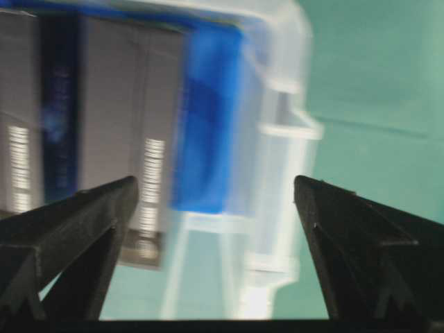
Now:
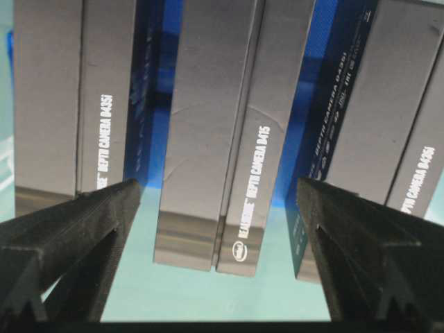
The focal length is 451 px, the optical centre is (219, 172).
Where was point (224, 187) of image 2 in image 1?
out of view
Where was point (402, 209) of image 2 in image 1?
[147, 192]
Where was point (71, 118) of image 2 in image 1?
out of view
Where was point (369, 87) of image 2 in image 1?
[97, 91]
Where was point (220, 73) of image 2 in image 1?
out of view
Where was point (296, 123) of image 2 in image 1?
hidden
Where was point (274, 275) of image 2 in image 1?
[123, 268]
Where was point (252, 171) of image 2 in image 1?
[17, 166]
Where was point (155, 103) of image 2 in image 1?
out of view
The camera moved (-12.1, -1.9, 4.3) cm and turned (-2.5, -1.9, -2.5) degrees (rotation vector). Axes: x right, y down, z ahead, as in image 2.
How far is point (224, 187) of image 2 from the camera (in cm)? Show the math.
Same point in image 1: out of view, so can't triangulate
Estimated depth ≈ 21.9 cm
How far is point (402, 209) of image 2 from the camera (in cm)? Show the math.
Same point in image 1: (147, 192)
Lens distortion: small
Without the rotation = (147, 192) rotated by (2.5, 1.9, 2.5) degrees = (162, 169)
Parallax in x = 162 - 402 = -240 px
Pixels from centre = 162 - 219 = -57 px
Depth = (focal length · move right - pixels from centre · move ahead) / parallax = (451 · (-12.1) - (-57) · 4.3) / (-240) = (-5457.1 - (-245.1)) / (-240) = -5212 / (-240) = 21.7 cm
